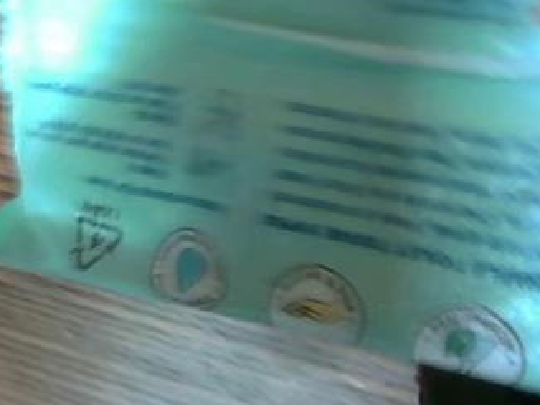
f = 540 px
the surface at [459, 156] / the surface at [116, 238] distance: 4.9 centimeters
camera-to-surface at [116, 238] distance: 8.0 centimeters
camera proximity the surface at [116, 364] vs the surface at [307, 285]: the surface at [307, 285]
the surface at [225, 247] camera depth: 7.9 centimeters
estimated depth of the surface at [459, 156]: 7.3 centimeters
